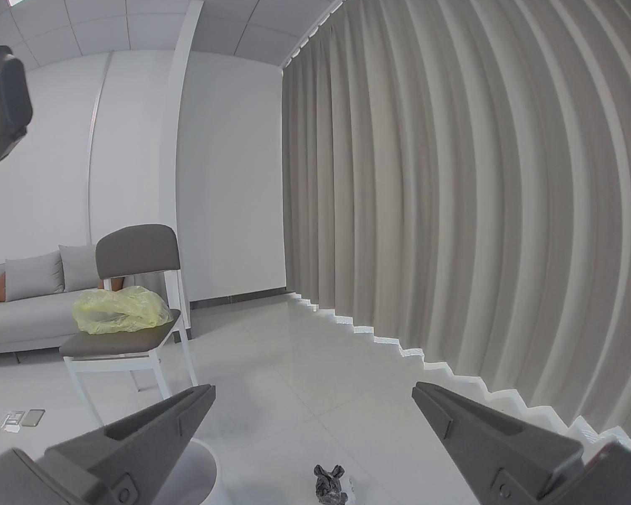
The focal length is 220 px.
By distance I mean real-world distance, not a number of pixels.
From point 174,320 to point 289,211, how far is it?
1901 mm

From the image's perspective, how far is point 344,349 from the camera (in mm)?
1284

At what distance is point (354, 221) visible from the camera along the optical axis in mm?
1556

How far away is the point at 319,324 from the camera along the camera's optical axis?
68.16 inches

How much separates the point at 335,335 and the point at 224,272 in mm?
1379

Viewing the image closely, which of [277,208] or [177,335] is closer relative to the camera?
[177,335]

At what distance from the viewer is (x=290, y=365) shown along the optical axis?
1113 millimetres

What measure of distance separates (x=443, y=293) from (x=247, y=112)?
2.636 m

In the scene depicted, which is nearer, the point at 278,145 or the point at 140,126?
the point at 140,126

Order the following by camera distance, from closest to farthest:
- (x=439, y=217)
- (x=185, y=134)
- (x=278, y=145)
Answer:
(x=439, y=217), (x=185, y=134), (x=278, y=145)

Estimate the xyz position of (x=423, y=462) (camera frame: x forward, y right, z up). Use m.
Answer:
(0.458, 0.361, -0.664)

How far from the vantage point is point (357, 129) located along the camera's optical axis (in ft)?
4.733

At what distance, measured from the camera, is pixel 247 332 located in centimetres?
156.6

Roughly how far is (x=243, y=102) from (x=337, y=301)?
242.6 cm

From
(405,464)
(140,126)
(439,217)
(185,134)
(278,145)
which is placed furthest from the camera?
(278,145)

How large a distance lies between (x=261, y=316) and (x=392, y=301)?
120.9 cm

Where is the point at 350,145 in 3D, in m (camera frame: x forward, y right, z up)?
(1.605, 0.267, 0.835)

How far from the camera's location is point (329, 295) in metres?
1.902

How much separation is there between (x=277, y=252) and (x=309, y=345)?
54.88 inches

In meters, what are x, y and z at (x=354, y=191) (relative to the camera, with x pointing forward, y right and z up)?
(1.495, 0.273, 0.426)

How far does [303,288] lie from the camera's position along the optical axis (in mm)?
2259

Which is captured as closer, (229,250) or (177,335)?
(177,335)

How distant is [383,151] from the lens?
129.0cm
